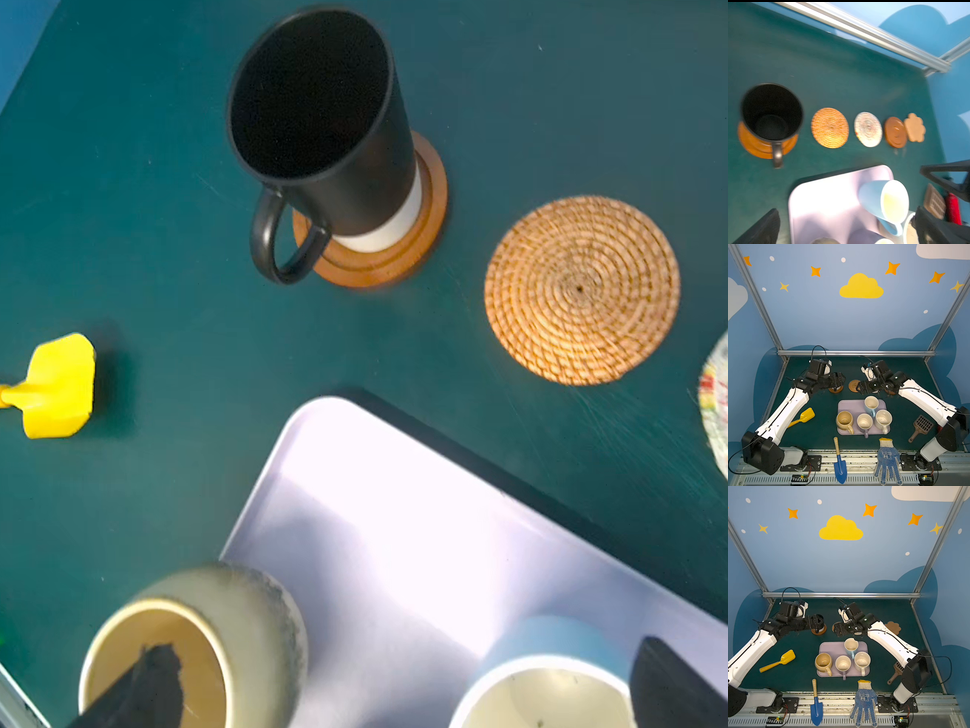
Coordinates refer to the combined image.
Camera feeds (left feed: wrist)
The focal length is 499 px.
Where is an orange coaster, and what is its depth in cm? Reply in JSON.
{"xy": [581, 289], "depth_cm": 29.3}
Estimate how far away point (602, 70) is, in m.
0.31
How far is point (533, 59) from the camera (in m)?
0.33
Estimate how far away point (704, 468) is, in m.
0.26
